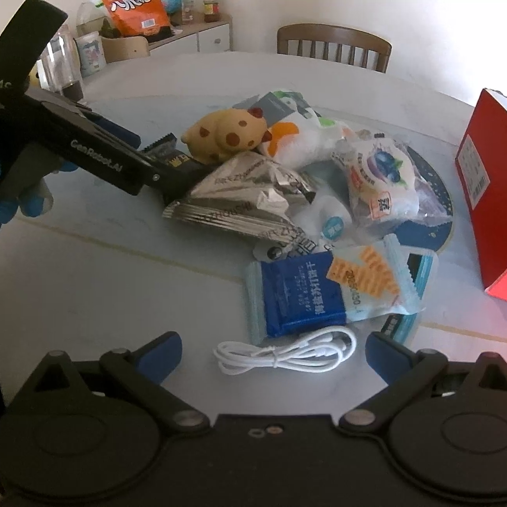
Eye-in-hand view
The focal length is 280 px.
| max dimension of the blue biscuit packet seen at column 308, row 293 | 10 centimeters |
